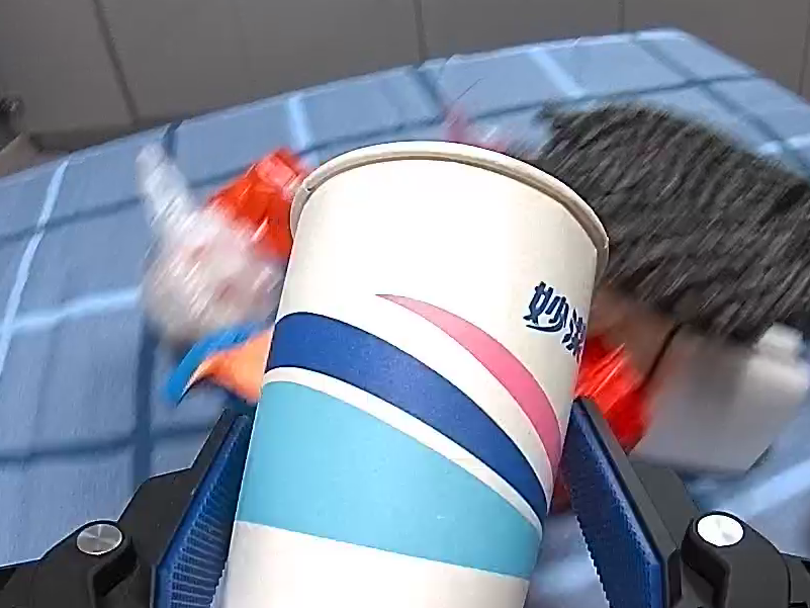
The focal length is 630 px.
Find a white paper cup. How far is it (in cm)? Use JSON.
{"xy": [439, 284], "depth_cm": 9.5}
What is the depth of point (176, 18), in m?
1.349
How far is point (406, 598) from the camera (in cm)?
7.9
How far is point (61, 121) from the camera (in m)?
1.618
